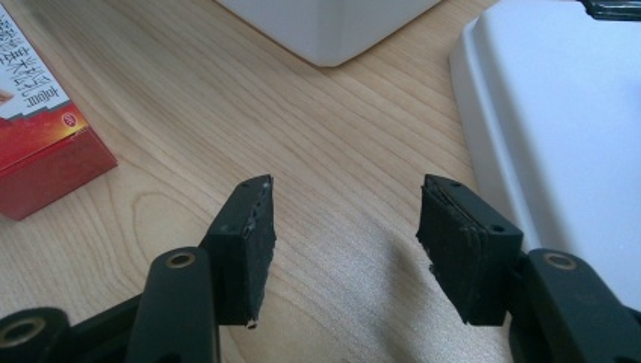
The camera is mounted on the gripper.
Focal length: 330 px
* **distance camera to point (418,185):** 5 in
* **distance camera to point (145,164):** 5 in
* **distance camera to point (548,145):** 4 in
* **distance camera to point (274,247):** 5 in
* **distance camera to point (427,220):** 4 in
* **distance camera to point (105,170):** 5 in
